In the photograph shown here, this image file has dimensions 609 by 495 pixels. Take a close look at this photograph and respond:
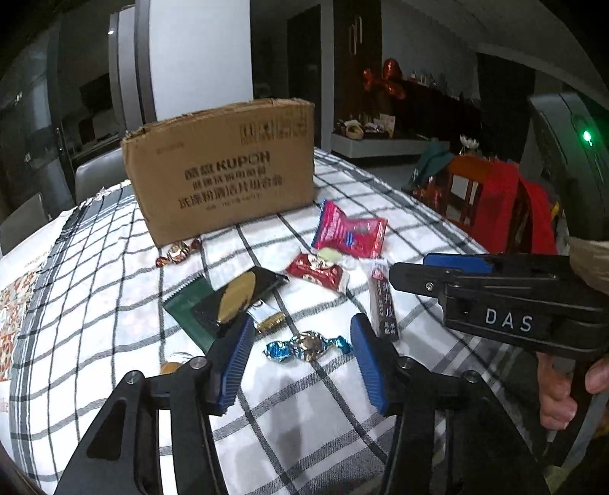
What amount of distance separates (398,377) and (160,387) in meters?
0.086

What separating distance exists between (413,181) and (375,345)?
1.840 ft

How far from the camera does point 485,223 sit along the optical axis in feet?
1.434

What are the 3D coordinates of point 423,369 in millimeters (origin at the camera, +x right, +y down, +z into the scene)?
(44, 40, 70)

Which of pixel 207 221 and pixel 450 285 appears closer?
pixel 450 285

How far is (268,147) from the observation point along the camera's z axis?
0.253 metres

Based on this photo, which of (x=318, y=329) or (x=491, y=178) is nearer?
(x=318, y=329)

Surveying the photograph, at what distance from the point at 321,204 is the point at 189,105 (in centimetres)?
123.8

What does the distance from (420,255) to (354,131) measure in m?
2.251

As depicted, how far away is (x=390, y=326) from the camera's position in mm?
169

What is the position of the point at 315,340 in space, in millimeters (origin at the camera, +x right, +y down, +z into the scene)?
(10, 60, 164)

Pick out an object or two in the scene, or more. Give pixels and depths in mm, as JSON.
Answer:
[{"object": "cardboard box", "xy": [225, 168], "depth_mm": 246}, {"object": "blue-wrapped candy", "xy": [308, 347], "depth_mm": 160}, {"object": "pink-red packet", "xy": [348, 230], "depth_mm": 243}, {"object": "checked tablecloth", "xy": [114, 305], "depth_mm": 200}, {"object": "small red packet", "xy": [318, 269], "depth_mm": 217}, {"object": "brown candy", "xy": [177, 251], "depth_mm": 246}]

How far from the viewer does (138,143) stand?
179 mm

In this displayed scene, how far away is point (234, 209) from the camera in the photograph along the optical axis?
0.944 ft

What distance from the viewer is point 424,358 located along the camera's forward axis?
15.9 centimetres

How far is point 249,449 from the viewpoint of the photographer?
0.372ft

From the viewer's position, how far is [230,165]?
0.813 ft

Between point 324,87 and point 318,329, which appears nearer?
point 318,329
